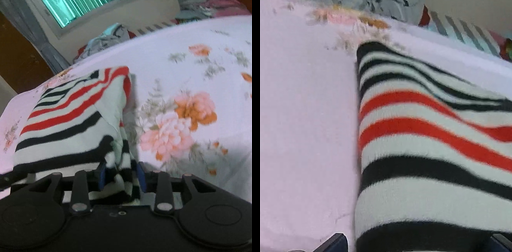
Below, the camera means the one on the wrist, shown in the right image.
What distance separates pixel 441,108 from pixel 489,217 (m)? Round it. approx 0.11 m
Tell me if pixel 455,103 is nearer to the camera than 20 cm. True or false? false
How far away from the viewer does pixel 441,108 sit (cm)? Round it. That's 24 cm.
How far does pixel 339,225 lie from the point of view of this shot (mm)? It's 175 mm away.
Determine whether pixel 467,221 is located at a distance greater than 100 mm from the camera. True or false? true
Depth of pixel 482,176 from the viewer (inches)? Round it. The depth is 7 in.
